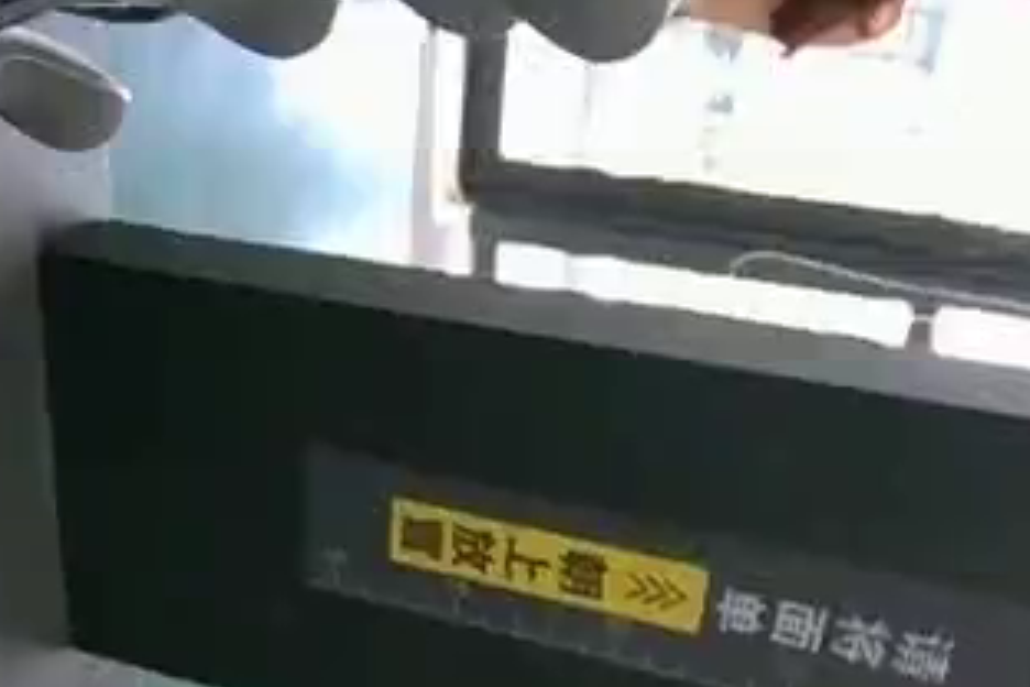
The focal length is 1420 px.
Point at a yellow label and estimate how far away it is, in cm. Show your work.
Position in the image: (463, 546)
Edges: (391, 529), (703, 602)
Size in pixels = sqrt((703 - 391)^2 + (602 - 529)^2) = 320 px
Physical size: about 8.9 cm
Distance = focal length * physical size / size in pixels = 1420 * 8.9 / 320 = 39.5 cm
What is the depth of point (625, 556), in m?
0.383
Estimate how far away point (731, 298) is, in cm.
228.0
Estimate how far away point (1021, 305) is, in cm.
208.2
